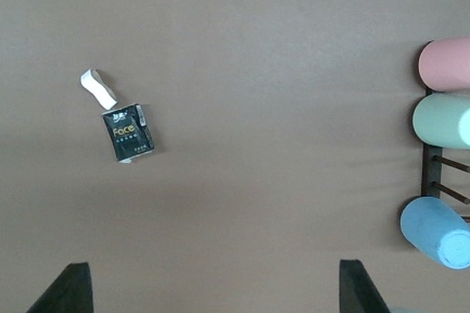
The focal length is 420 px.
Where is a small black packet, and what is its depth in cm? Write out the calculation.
Location: (126, 124)
Opposite edges: (121, 109), (137, 156)
Span in pixels = sqrt((137 - 121)^2 + (156 - 109)^2) = 50 px
Actual span: about 7.3 cm
Depth = focal length * actual span / span in pixels = 420 * 7.3 / 50 = 61.3 cm
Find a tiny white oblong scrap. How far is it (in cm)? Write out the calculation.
Location: (92, 82)
Opposite edges: (84, 73), (114, 103)
Span in pixels = sqrt((114 - 84)^2 + (103 - 73)^2) = 42 px
Actual span: about 6.1 cm
Depth = focal length * actual span / span in pixels = 420 * 6.1 / 42 = 61.0 cm
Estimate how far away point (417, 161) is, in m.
0.638
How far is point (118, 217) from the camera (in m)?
0.645
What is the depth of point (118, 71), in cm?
62.9
